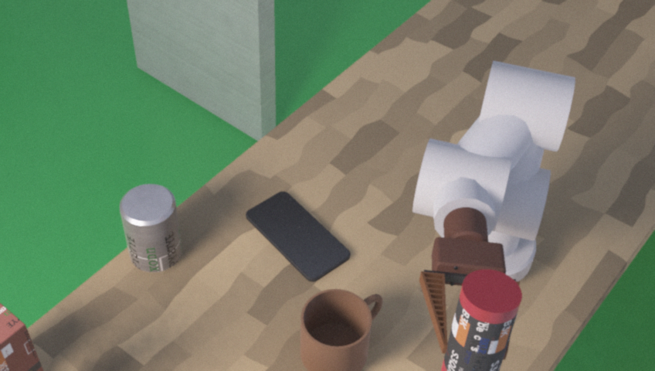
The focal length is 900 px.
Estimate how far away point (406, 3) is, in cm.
286.8
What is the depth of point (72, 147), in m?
2.392
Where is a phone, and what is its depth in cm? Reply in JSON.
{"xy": [298, 236], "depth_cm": 129.3}
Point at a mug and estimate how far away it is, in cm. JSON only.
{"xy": [337, 328], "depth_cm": 119.4}
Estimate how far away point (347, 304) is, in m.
1.161
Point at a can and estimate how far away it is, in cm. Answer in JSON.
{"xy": [151, 227], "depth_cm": 117.5}
